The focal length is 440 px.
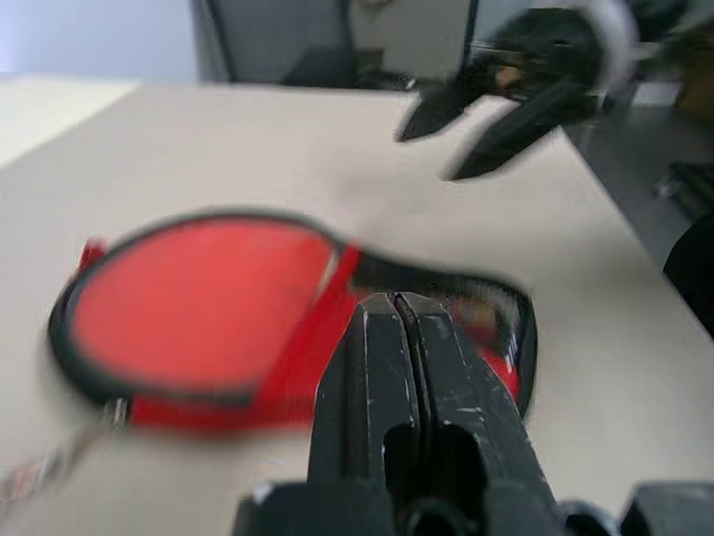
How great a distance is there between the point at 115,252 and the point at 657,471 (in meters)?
0.333

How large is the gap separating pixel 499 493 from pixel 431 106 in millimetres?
281

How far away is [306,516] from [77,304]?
258 millimetres

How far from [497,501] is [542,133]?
0.667 ft

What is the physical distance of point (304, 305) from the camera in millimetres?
265

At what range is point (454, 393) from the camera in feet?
0.208

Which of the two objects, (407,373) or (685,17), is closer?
(407,373)

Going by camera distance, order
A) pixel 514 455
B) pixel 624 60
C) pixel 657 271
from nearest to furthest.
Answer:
pixel 514 455, pixel 624 60, pixel 657 271

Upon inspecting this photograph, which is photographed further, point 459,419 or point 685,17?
point 685,17

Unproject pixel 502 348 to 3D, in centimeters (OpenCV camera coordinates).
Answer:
(7.8, 4.3, 23.7)

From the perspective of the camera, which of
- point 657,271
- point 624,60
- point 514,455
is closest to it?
point 514,455

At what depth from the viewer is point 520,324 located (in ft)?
0.837

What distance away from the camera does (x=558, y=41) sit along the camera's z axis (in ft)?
0.766

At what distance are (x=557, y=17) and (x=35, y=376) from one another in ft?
1.111

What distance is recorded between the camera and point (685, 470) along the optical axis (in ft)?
0.646

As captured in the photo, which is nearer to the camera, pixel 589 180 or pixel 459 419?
pixel 459 419

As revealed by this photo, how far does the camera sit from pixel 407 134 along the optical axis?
12.00 inches

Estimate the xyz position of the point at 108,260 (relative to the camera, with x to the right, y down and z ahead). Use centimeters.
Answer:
(-16.5, -0.6, 28.8)

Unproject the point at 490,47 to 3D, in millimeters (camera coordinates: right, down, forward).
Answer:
(82, -137, 268)

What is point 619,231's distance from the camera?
1.169 ft

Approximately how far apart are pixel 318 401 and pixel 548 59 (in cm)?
24.2

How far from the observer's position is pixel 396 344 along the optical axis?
0.072 m

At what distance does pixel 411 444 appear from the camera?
0.061 m
